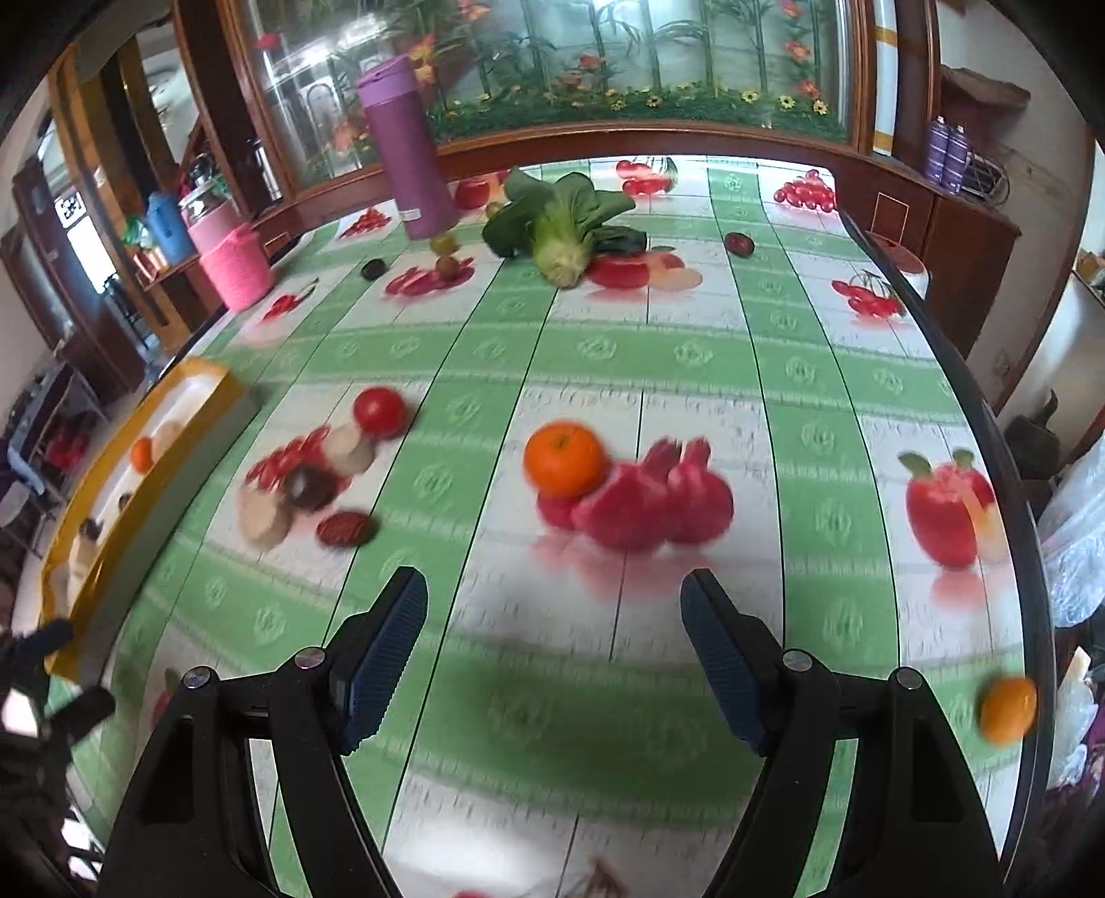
Query: If the image is turned a quarter turn counterclockwise, does the purple flask located at column 405, row 119 end up lower or higher than the dark fruit located at column 738, row 244?
Result: lower
Query: Which side of the dark fruit located at column 738, row 244 would you tap to send it away from the middle of the picture, left or right?
Result: left
Query: If the image were displayed upside down on a monitor, which of the dark fruit located at column 738, row 244 or the orange located at column 565, row 463 would a viewer see further down the screen?
Result: the dark fruit
Query: A rope from the camera is just long enough to reach the purple flask located at column 405, row 119. Would it reach the orange located at column 565, row 463 too?
Result: yes
Query: Reading the photo as a north-up map, which of the orange located at column 565, row 463 or the dark fruit located at column 738, row 244 would you reach first when walking in from its northern edge?
Result: the dark fruit
